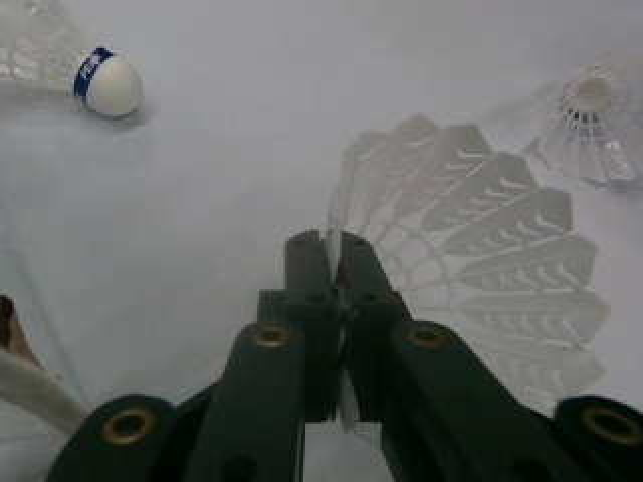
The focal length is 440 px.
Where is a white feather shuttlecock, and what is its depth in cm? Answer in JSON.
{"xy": [487, 260], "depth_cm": 15.1}
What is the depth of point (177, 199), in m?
0.181
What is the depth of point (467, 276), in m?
0.157
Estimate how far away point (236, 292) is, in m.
0.160
